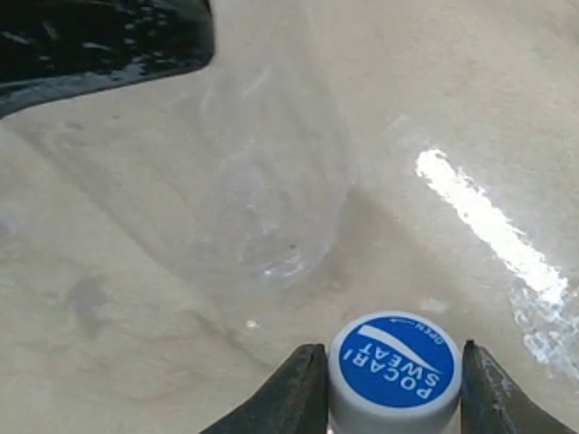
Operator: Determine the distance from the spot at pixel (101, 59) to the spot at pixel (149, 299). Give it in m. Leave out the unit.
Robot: 0.15
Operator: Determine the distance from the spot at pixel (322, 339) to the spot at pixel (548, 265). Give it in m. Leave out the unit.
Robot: 0.07
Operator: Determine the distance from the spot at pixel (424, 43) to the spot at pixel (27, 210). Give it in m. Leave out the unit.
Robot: 0.16
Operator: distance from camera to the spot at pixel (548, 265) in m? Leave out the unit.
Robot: 0.20
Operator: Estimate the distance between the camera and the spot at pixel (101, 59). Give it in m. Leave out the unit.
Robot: 0.11
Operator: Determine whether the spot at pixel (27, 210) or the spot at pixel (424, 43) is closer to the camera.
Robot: spot at pixel (424, 43)
